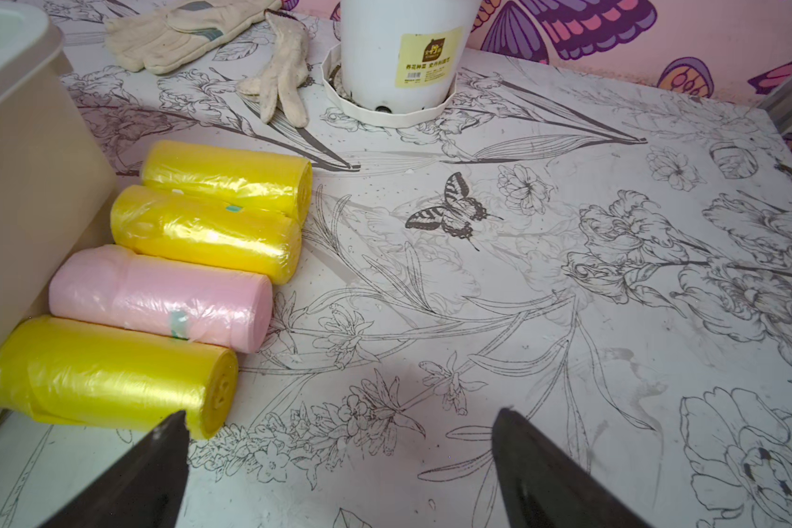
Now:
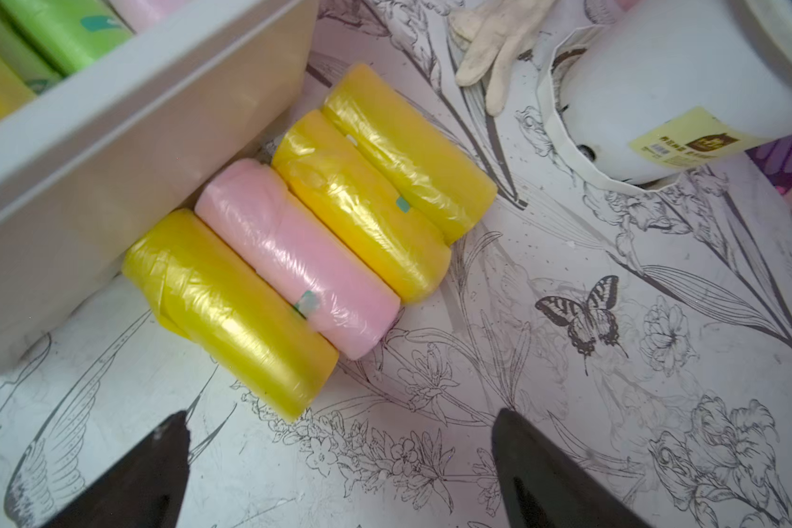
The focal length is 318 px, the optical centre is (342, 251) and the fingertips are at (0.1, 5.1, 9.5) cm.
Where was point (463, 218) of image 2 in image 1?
[286, 190]
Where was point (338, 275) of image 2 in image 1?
[194, 285]
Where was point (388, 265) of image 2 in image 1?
[237, 255]
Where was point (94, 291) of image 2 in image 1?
out of view
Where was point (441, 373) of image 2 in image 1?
[353, 322]
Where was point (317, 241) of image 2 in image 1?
[167, 271]
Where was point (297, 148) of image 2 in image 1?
[123, 215]
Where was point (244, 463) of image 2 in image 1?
[193, 522]
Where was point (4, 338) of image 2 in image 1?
out of view
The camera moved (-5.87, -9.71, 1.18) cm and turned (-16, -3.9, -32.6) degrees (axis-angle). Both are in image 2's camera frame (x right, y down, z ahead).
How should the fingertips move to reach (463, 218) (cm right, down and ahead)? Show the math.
Match in image 1: (286, 190)
Lens distortion: small
Without the rotation = (286, 190) rotated by (16, 3.9, 32.6) degrees = (374, 78)
Disparity in y = 78 - 218 = -140 px
Pixels from centre = 78 - 251 = -173 px
Depth = (focal length * move down - pixels from centre * move ahead) / disparity = (318 * (-9.71) - (-173) * 1.18) / (-140) = (-3087.78 - (-204.14)) / (-140) = -2883.64 / (-140) = 20.6 cm
Right of the camera ≈ 7.9 cm
Down from the camera ≈ -2.0 cm
Offset = (right, down, depth) - fingertips = (7.9, -2.0, 20.6) - (0.1, 5.1, 9.5) = (7.8, -7.1, 11.1) cm
Between the fingers? no
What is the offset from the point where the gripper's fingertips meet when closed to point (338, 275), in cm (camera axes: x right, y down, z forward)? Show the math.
Match in image 1: (194, 285)
Lens distortion: small
Without the rotation = (194, 285) rotated by (16, 3.9, 32.6) degrees = (243, 119)
Disparity in y = 119 - 275 = -156 px
Pixels from centre = 119 - 251 = -132 px
Depth = (focal length * move down - pixels from centre * move ahead) / disparity = (318 * (-9.71) - (-132) * 1.18) / (-156) = (-3087.78 - (-155.76)) / (-156) = -2932.02 / (-156) = 18.8 cm
Right of the camera = (x - centre x) * depth / focal length = (338 - 342) * 18.8 / 318 = -0.2 cm
Down from the camera = (y - centre y) * depth / focal length = (275 - 251) * 18.8 / 318 = 1.4 cm
Offset = (right, down, depth) - fingertips = (-0.2, 1.4, 18.8) - (0.1, 5.1, 9.5) = (-0.3, -3.7, 9.3) cm
Between the fingers? no
